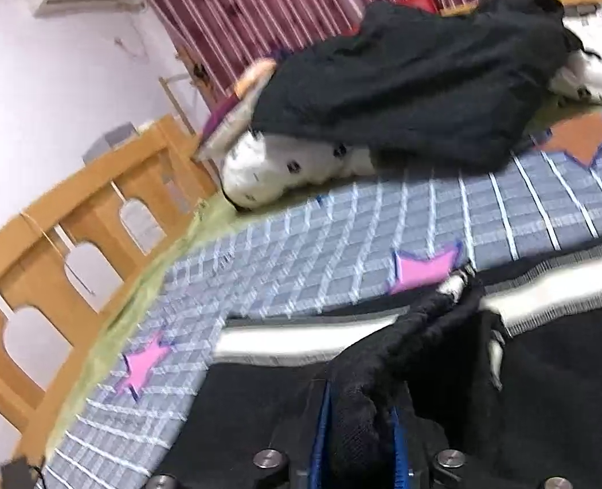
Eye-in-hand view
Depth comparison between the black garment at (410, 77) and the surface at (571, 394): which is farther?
black garment at (410, 77)
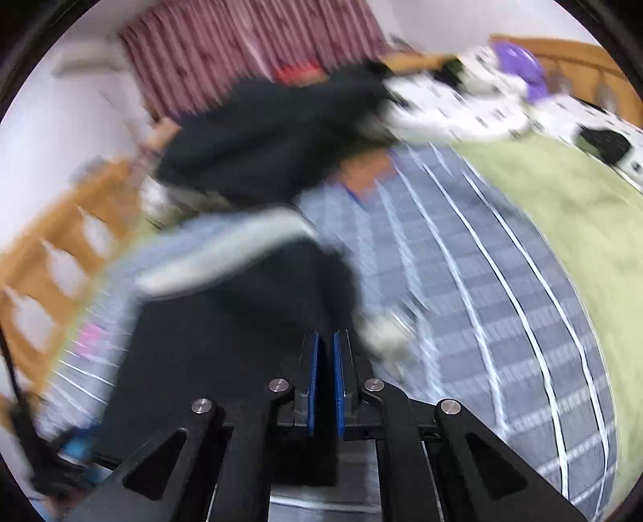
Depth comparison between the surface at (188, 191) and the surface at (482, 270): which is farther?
surface at (188, 191)
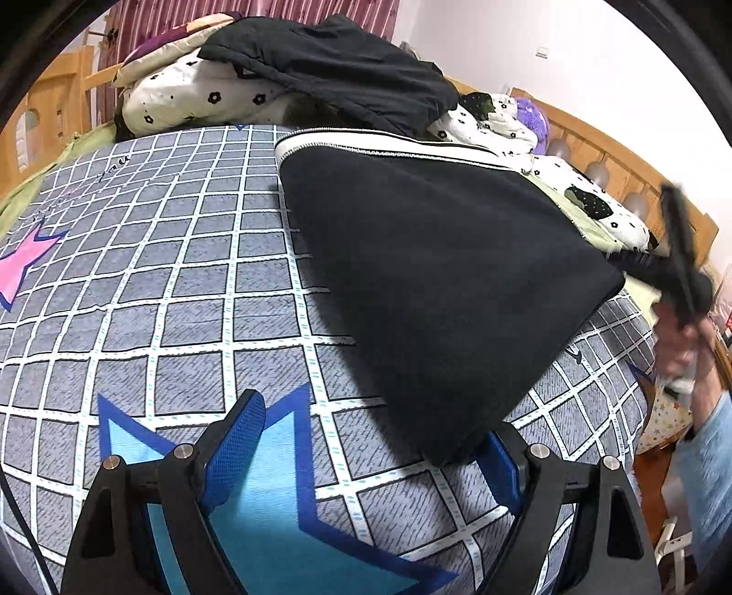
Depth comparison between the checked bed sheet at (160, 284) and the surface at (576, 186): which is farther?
surface at (576, 186)
